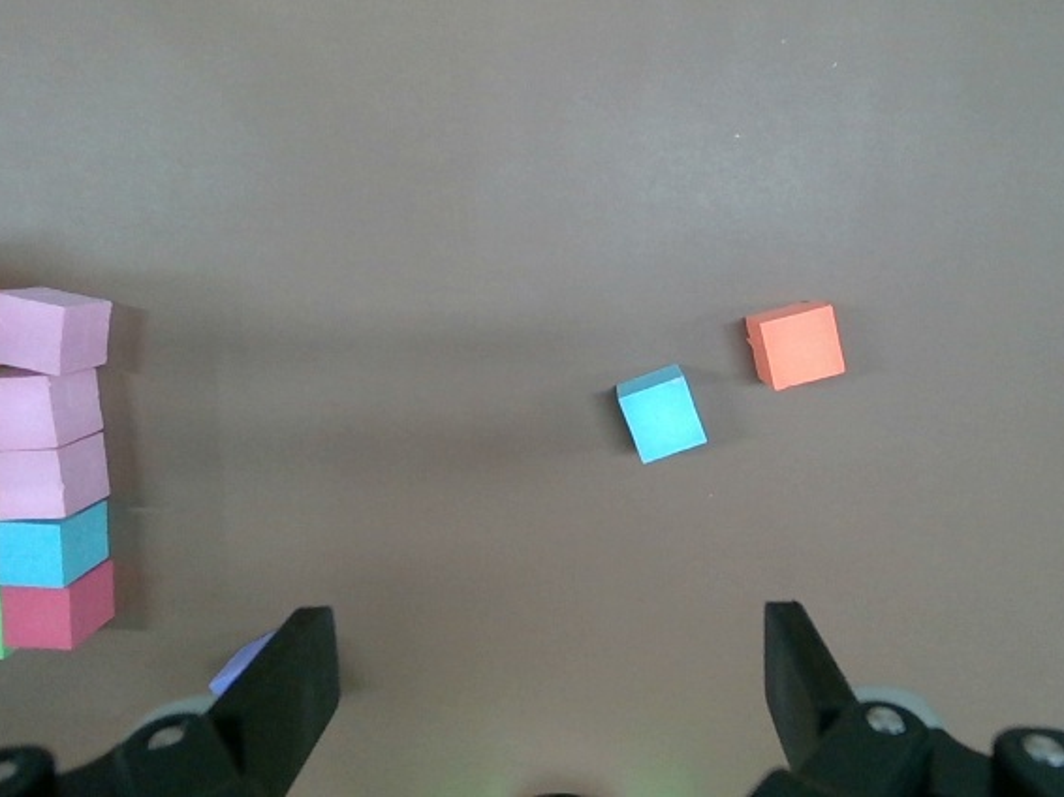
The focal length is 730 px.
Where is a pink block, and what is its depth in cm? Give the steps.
Location: (38, 482)
Endpoints: (44, 450), (57, 518)
Size in the image = sqrt((57 - 44)^2 + (518 - 450)^2) = 69 px
True size ≈ 6.1 cm
Distance = focal length * true size / size in the image = 730 * 6.1 / 69 = 64.5 cm
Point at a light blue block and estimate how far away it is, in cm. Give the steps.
Location: (42, 553)
Endpoints: (47, 521), (60, 588)
Size in the image = sqrt((60 - 47)^2 + (588 - 521)^2) = 68 px
True size ≈ 6.1 cm
Distance = focal length * true size / size in the image = 730 * 6.1 / 68 = 65.5 cm
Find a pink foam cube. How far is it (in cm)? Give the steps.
Location: (42, 412)
Endpoints: (48, 376), (48, 448)
Size in the image = 448 - 376 = 72 px
True size ≈ 6.1 cm
Distance = focal length * true size / size in the image = 730 * 6.1 / 72 = 61.8 cm
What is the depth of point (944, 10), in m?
0.61
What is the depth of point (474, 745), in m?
0.72
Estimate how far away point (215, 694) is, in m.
0.70
